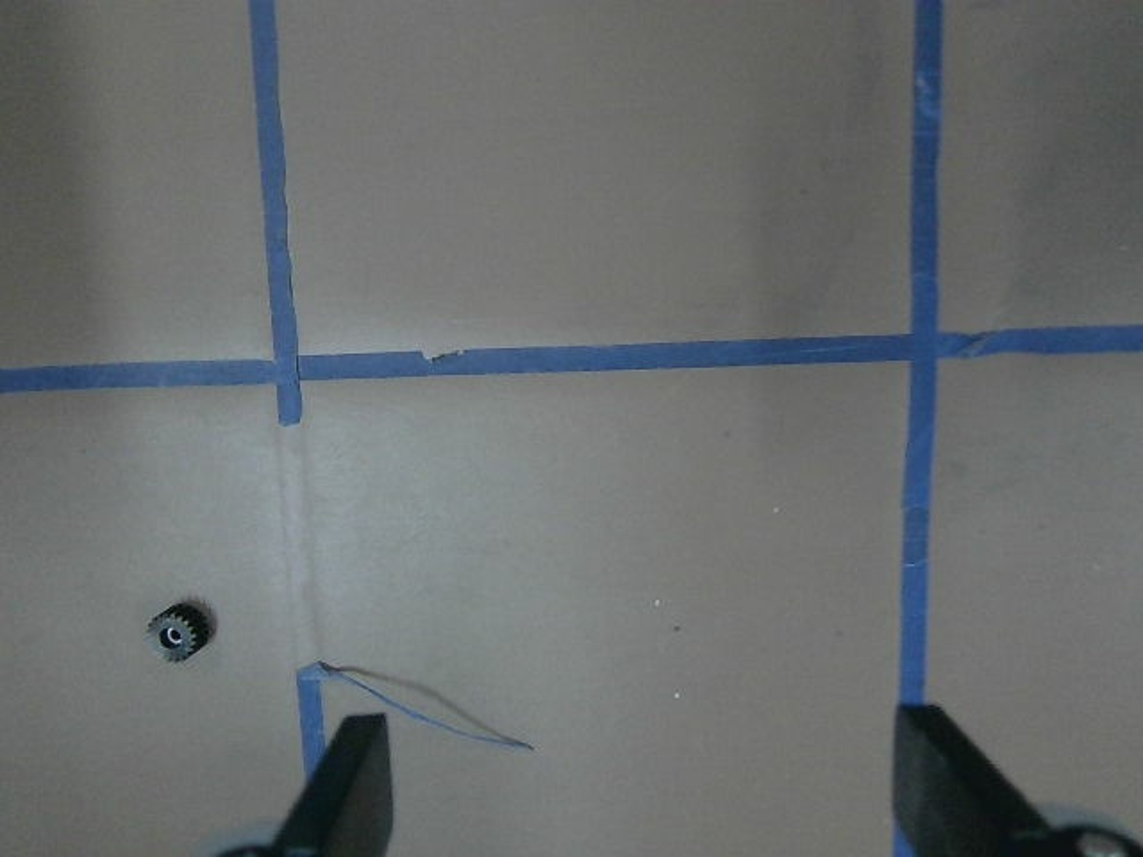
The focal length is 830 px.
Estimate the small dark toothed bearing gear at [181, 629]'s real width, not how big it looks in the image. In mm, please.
24 mm.
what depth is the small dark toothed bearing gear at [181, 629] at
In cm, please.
34.0 cm.
